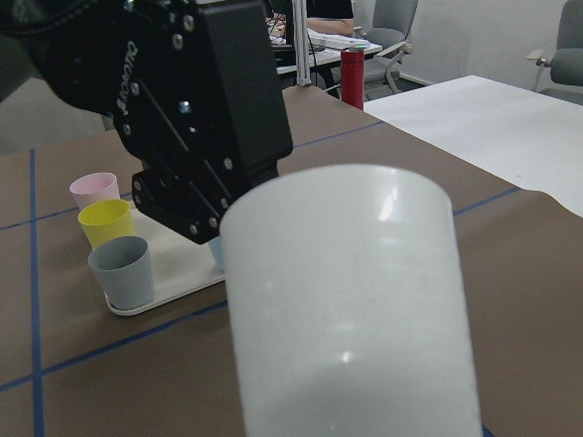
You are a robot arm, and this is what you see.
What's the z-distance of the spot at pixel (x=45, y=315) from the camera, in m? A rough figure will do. Roughly 0.64m
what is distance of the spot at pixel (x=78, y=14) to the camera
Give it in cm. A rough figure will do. Roughly 20cm
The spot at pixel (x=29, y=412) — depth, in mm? Roughly 507mm
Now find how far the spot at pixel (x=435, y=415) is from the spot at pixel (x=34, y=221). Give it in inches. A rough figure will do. Roughly 35in
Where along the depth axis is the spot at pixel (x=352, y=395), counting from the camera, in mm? Roughly 124mm
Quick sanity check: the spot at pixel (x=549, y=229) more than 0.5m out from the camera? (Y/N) Y
